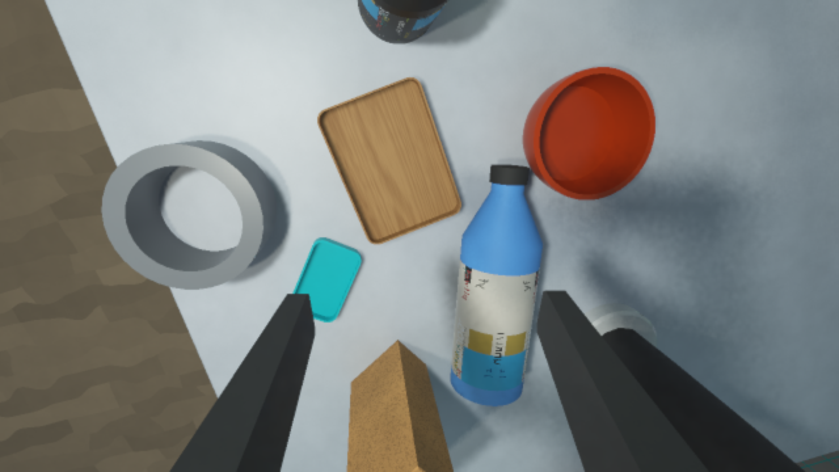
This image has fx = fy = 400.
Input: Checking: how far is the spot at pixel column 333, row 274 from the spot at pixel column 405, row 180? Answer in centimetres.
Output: Approx. 10.4 cm.
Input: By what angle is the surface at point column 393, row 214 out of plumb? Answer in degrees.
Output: Approx. 90 deg.
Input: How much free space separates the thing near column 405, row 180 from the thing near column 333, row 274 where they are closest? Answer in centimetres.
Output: Approx. 1.5 cm.
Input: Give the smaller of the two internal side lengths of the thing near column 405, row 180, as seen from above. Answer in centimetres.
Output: Approx. 8.2 cm.
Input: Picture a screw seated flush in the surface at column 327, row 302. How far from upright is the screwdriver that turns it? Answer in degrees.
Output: Approx. 0 deg.
